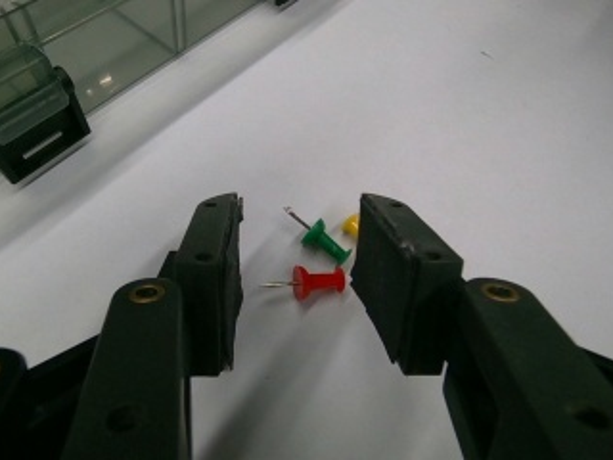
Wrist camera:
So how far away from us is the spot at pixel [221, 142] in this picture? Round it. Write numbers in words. Thirteen centimetres
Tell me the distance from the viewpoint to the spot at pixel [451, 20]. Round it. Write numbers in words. Nineteen centimetres
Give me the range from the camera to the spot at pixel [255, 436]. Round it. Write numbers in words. Ten centimetres
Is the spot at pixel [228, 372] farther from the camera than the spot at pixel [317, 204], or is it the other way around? The spot at pixel [317, 204]
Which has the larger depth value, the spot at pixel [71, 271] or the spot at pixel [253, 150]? The spot at pixel [253, 150]
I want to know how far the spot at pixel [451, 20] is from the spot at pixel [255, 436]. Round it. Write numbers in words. Eighteen centimetres
